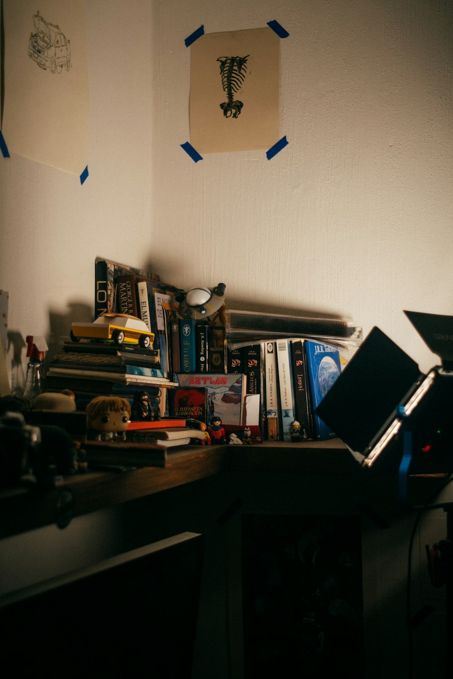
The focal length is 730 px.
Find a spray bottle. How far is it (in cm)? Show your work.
Location: (35, 365)
Edges: (32, 398), (36, 335)
Span in the image = √((36 − 32)² + (398 − 335)²) = 63 px
Real span ≈ 12.6 cm
Depth = focal length × real span ÷ span in the image = 730 × 12.6 ÷ 63 = 146.0 cm
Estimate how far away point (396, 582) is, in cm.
178.1
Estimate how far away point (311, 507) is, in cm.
184.1
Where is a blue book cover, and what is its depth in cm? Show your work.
Location: (321, 380)
Edges: (320, 342), (322, 440)
Span in the image = √((322 − 320)² + (440 − 342)²) = 98 px
Real span ≈ 23.7 cm
Depth = focal length × real span ÷ span in the image = 730 × 23.7 ÷ 98 = 176.5 cm
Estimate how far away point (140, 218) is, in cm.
200.4
